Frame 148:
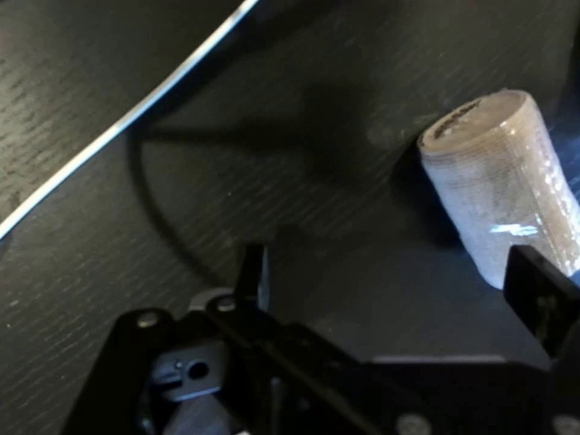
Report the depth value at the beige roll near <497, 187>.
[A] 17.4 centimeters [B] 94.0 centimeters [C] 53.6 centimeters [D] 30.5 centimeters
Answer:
[A] 17.4 centimeters
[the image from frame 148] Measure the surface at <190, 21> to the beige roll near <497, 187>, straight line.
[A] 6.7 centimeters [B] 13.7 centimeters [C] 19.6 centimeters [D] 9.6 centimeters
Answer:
[B] 13.7 centimeters
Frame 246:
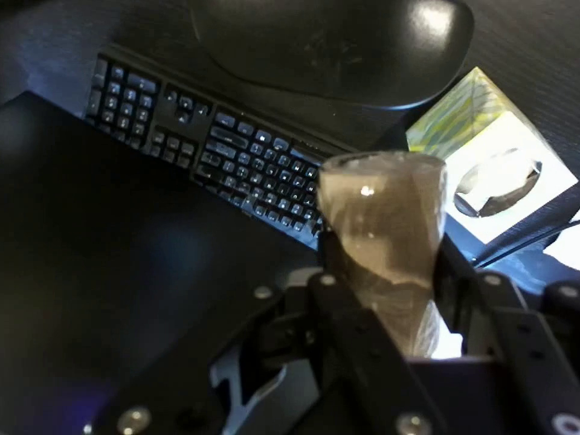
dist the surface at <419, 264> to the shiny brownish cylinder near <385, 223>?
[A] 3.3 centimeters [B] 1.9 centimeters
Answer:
[B] 1.9 centimeters
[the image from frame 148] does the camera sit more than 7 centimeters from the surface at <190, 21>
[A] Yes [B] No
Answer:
[A] Yes
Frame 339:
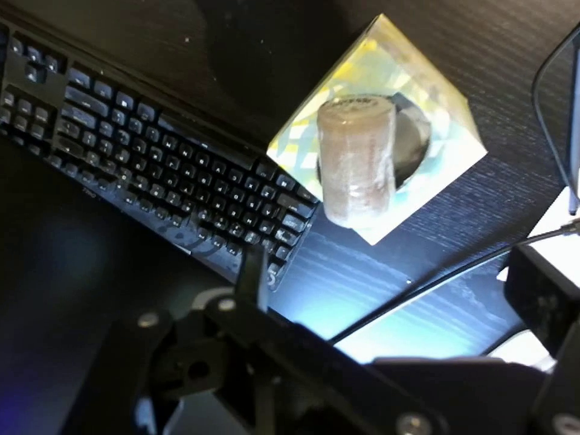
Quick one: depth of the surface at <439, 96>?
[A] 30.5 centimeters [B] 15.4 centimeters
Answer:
[A] 30.5 centimeters
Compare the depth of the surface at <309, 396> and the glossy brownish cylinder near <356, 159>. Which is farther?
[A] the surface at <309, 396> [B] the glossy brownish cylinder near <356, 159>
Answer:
[B] the glossy brownish cylinder near <356, 159>
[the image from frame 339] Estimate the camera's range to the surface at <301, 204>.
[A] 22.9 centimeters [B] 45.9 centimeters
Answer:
[B] 45.9 centimeters
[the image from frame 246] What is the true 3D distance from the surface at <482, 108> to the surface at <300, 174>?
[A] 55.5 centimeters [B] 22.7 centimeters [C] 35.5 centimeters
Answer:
[B] 22.7 centimeters
